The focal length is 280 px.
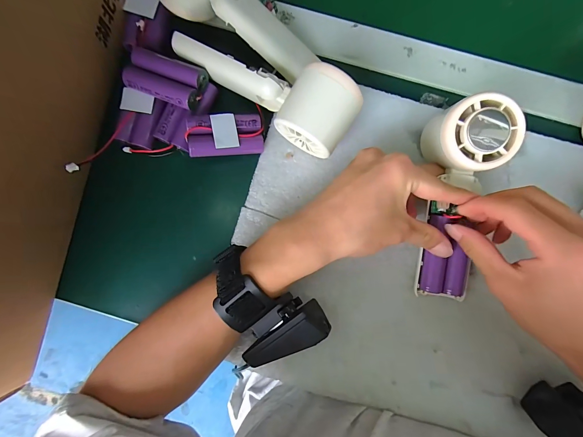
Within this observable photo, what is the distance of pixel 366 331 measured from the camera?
9.76 inches

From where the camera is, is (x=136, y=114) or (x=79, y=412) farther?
(x=136, y=114)

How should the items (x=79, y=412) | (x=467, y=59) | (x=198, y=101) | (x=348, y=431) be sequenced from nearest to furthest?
(x=79, y=412) < (x=348, y=431) < (x=198, y=101) < (x=467, y=59)

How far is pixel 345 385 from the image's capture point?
24.8 centimetres

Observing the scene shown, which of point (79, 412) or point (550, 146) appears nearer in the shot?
point (79, 412)

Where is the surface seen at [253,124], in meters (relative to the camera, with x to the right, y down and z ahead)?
(-0.034, -0.085, 0.256)

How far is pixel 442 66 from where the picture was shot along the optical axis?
27.3 cm

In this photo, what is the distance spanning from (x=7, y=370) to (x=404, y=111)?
40.5cm

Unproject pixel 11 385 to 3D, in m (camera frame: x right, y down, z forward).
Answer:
(-0.240, 0.143, 0.240)

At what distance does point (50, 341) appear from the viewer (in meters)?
0.94

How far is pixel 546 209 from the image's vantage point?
0.18 meters

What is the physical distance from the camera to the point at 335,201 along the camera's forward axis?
19.6cm

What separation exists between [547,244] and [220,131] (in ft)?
0.81

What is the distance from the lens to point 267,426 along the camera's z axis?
227 millimetres

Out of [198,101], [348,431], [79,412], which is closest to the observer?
[79,412]

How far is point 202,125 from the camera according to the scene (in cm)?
24.2

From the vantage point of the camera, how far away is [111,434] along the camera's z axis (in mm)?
181

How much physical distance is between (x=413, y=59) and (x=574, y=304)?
0.24m

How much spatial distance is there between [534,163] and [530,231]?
11.9 centimetres

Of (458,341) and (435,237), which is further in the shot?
(458,341)

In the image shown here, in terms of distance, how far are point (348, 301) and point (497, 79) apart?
255mm

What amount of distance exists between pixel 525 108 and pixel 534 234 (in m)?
0.17

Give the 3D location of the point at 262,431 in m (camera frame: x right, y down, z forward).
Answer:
(-0.023, 0.168, 0.222)
